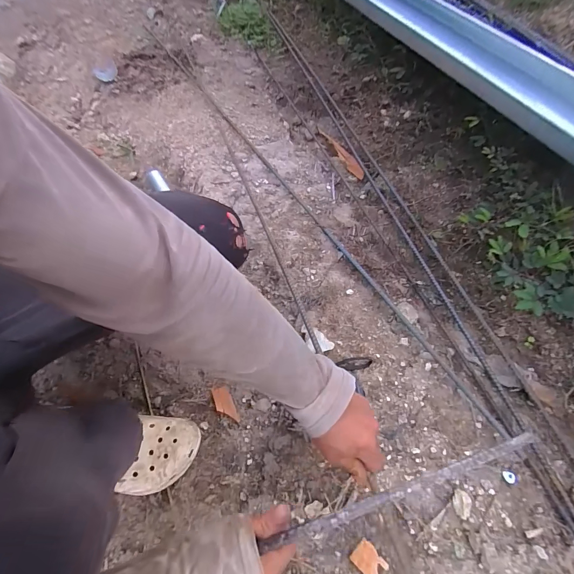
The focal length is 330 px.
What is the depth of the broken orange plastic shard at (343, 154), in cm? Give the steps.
Edges: (319, 128), (359, 180)
Actual size ≈ 19.7 cm
Size in pixels = √((359 - 319)² + (180 - 128)²) = 66 px
Depth = focal length · actual size / size in pixels = 330 · 19.7 / 66 = 98.5 cm
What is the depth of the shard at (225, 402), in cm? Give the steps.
Edges: (223, 386), (236, 422)
Actual size ≈ 7.0 cm
Size in pixels = √((236 - 223)² + (422 - 386)²) = 38 px
Depth = focal length · actual size / size in pixels = 330 · 7.0 / 38 = 60.8 cm
